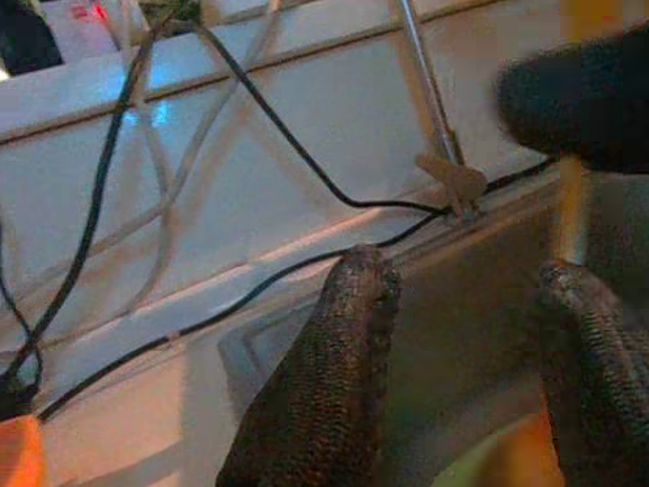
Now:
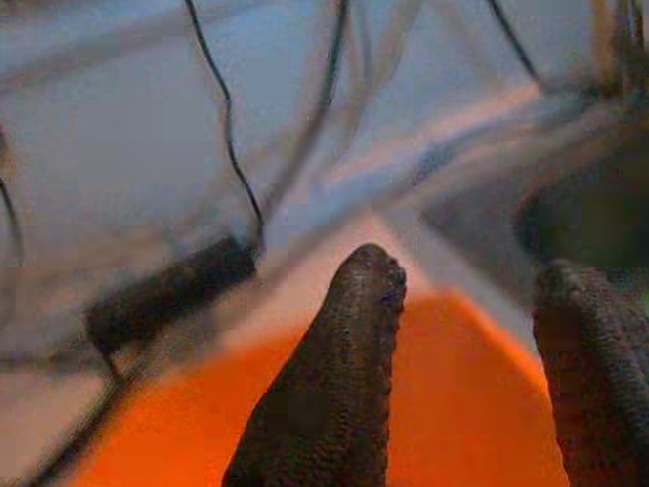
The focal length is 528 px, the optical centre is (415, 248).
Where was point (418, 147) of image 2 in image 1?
[241, 275]
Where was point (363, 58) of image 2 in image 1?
[168, 188]
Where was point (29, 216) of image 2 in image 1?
out of view
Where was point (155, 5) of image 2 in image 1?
out of view
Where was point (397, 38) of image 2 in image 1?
[206, 169]
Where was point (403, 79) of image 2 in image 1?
[219, 208]
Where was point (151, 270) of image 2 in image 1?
out of view
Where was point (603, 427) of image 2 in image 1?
on the gripper
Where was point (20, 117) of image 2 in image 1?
out of view
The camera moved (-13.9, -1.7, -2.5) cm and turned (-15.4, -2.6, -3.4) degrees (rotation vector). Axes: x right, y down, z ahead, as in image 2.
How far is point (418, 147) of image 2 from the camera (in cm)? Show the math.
Same point in image 1: (241, 275)
Lens distortion: small
With the camera's turn undone = (241, 275) rotated by (15.4, 2.6, 3.4) degrees = (266, 122)
Disparity in x = 266 - 418 = -152 px
Pixels from centre = 266 - 415 = -149 px
Depth = (focal length * move right - pixels from centre * move ahead) / disparity = (528 * (-13.9) - (-149) * (-2.5)) / (-152) = (-7339.2 - 372.5) / (-152) = -7711.7 / (-152) = 50.7 cm
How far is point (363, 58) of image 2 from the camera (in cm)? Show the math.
Same point in image 1: (168, 188)
Lens distortion: small
With the camera's turn undone = (168, 188) rotated by (15.4, 2.6, 3.4) degrees = (188, 24)
Disparity in x = 188 - 363 = -175 px
Pixels from centre = 188 - 415 = -227 px
Depth = (focal length * move right - pixels from centre * move ahead) / disparity = (528 * (-13.9) - (-227) * (-2.5)) / (-175) = (-7339.2 - 567.5) / (-175) = -7906.7 / (-175) = 45.2 cm
